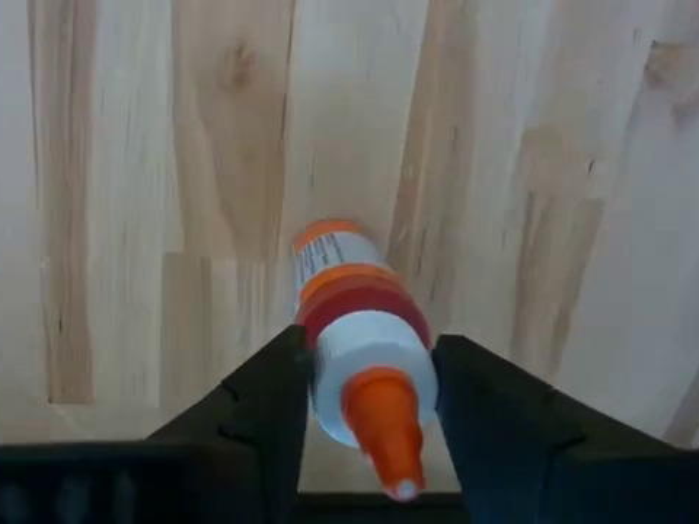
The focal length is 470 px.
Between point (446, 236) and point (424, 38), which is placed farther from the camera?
point (446, 236)

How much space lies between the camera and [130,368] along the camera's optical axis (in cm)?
19.7

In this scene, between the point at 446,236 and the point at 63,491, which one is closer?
the point at 63,491

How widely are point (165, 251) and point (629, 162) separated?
19.8 centimetres

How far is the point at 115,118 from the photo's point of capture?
16.9 cm

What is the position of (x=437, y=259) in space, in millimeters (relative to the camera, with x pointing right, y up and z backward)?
(37, 1, -204)

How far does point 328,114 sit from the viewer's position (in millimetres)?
178

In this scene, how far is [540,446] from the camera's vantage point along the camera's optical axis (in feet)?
0.212

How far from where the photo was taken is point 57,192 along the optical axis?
0.173 m

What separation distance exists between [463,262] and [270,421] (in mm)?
156

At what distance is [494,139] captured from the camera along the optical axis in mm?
192

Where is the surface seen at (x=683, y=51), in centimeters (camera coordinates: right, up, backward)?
(13.5, 8.5, -19.4)

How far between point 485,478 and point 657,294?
196mm

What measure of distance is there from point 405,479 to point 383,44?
150mm

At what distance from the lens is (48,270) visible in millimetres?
181

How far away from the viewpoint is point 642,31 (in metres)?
0.188

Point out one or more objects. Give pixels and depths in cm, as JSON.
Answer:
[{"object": "orange-capped dropper bottle", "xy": [357, 350], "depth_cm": 9.1}]
